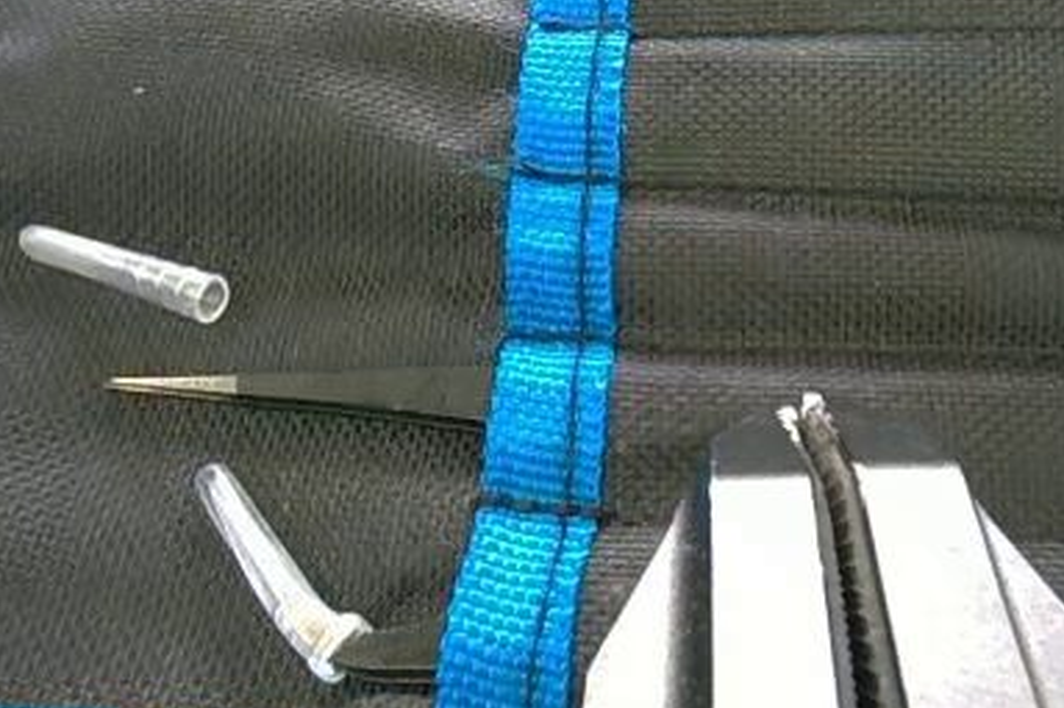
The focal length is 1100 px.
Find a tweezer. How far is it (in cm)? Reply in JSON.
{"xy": [448, 395], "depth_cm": 11.6}
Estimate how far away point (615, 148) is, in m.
0.122
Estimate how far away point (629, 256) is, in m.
0.119
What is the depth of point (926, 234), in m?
0.120
